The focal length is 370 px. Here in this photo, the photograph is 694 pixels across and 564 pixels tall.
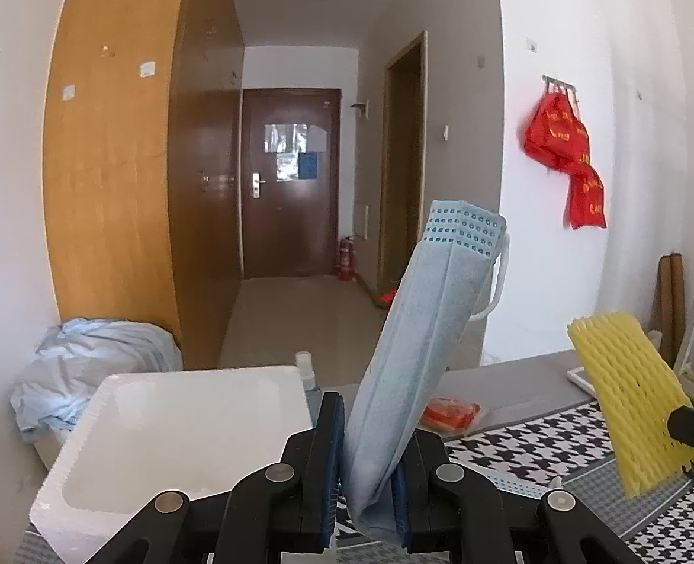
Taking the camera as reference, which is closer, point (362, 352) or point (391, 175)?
point (362, 352)

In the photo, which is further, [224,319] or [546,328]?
[224,319]

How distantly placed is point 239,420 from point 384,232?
2.688 metres

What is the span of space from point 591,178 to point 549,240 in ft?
1.157

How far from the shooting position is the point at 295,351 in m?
2.283

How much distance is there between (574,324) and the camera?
0.623 feet

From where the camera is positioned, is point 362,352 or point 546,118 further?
point 362,352

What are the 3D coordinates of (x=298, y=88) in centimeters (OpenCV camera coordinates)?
(-52.5, -203.5, 342.8)

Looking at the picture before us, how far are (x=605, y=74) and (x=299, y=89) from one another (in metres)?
2.968

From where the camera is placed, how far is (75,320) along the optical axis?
1.212m

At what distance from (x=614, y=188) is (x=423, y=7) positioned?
1.583 metres

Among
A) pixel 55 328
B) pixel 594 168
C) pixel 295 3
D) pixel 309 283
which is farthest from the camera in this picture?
pixel 309 283

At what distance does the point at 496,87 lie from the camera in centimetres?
126.0

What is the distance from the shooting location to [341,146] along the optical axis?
3.684 meters

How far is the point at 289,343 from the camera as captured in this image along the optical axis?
2.388 meters

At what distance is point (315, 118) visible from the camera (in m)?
3.553

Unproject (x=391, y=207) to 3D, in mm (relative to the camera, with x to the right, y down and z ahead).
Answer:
(347, -585, 2812)

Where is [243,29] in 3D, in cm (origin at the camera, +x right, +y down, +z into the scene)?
(-98.5, -238.2, 272.5)

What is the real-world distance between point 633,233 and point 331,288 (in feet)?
8.782

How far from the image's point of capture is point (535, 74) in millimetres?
1209

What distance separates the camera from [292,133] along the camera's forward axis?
355.1 centimetres

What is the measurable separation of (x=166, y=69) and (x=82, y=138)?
0.416 metres

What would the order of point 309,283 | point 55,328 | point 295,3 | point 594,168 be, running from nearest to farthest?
point 55,328 < point 594,168 < point 295,3 < point 309,283
